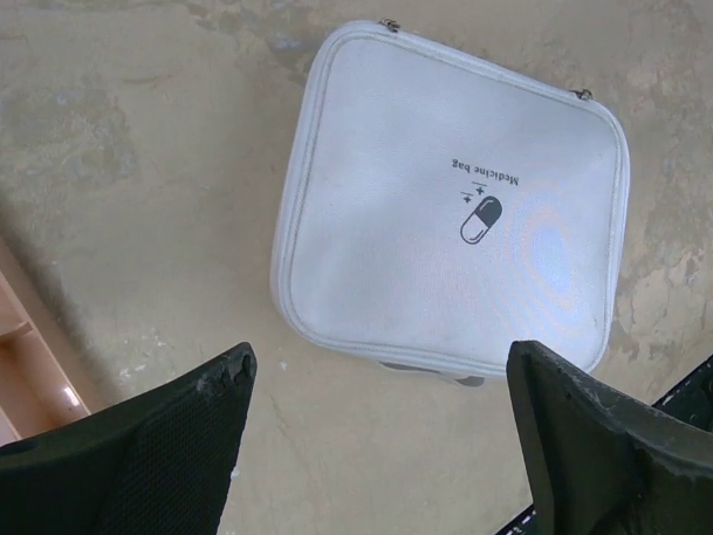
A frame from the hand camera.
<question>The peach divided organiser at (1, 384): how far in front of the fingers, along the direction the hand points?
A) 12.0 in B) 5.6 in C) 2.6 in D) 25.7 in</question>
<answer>C</answer>
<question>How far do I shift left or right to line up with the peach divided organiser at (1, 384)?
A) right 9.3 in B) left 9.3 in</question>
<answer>B</answer>
